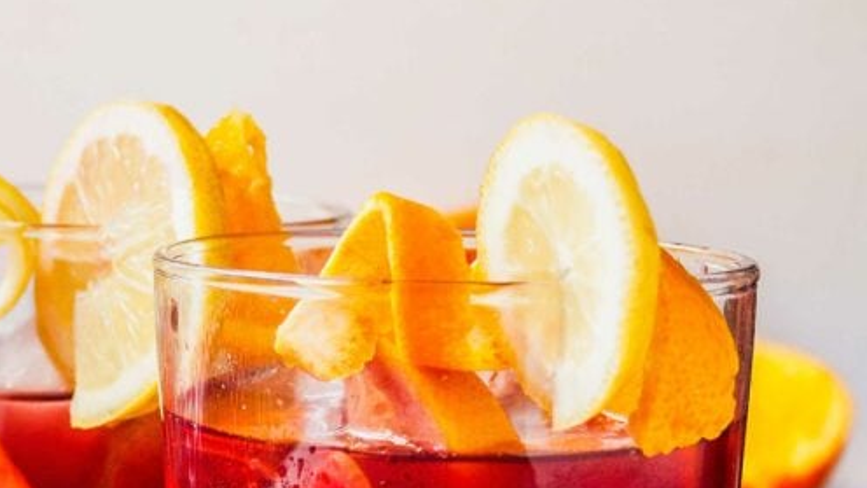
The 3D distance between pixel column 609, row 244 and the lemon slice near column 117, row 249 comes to 10.5 cm.
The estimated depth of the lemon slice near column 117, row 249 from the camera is 58.8 cm.
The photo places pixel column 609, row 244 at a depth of 51.4 cm.
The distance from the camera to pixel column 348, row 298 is 51.7 cm.
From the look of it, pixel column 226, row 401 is 53.5 cm from the camera.
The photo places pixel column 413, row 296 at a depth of 51.5 cm.
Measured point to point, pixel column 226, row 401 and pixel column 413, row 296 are 3.7 cm apart.
